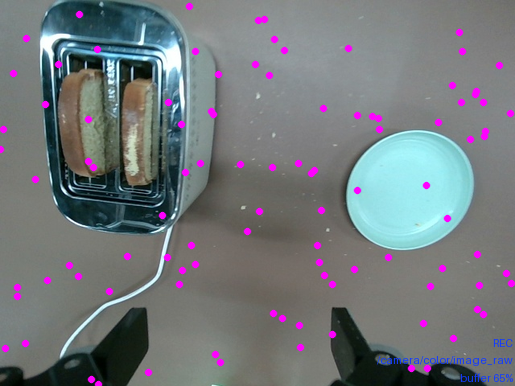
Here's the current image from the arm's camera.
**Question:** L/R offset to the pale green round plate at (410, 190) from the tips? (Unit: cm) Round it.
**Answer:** 26 cm right.

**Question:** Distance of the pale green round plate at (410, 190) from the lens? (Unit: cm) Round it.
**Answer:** Approximately 51 cm.

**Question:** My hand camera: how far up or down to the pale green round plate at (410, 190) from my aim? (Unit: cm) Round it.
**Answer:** 4 cm up.

